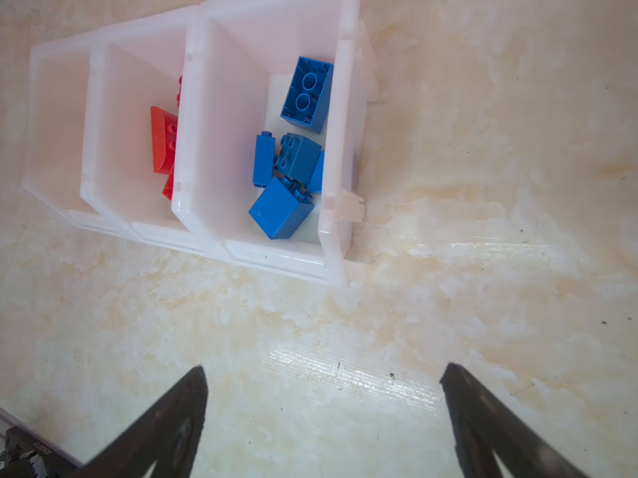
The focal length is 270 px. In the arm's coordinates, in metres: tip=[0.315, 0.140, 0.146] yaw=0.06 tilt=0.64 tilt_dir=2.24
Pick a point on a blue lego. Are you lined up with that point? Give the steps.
Blue lego: pixel (282, 206)
Where the gripper would land if it went straight down: (386, 301)
Gap right in the picture ≈ -0.075 m
Gap up in the picture ≈ 0.073 m
Picture right, in the arm's axes = (cos(yaw), sin(yaw)) = (cos(0.06), sin(0.06)) = (0.998, 0.060)
Picture up, in the arm's axes = (-sin(yaw), cos(yaw)) = (-0.060, 0.998)
Move = gap right × picture right + gap up × picture up = -0.075 × (0.998, 0.060) + 0.073 × (-0.060, 0.998) = (-0.079, 0.068) m
Goal = tip + move = (0.315, 0.140) + (-0.079, 0.068) = (0.236, 0.208) m
Length of the move = √((-0.079)² + 0.068²) = 0.104 m
Lined up (within 0.02 m)? 0.104 ≥ 0.02, so no
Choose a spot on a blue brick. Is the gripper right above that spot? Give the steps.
Blue brick: pixel (314, 178)
Where the gripper would land if it went straight down: (386, 301)
Gap right in the picture ≈ -0.051 m
Gap up in the picture ≈ 0.093 m
Picture right, in the arm's axes = (cos(yaw), sin(yaw)) = (cos(0.06), sin(0.06)) = (0.998, 0.060)
Picture up, in the arm's axes = (-sin(yaw), cos(yaw)) = (-0.060, 0.998)
Move = gap right × picture right + gap up × picture up = -0.051 × (0.998, 0.060) + 0.093 × (-0.060, 0.998) = (-0.056, 0.090) m
Goal = tip + move = (0.315, 0.140) + (-0.056, 0.090) = (0.259, 0.230) m
Length of the move = √((-0.056)² + 0.090²) = 0.106 m
Lined up (within 0.02 m)? 0.106 ≥ 0.02, so no
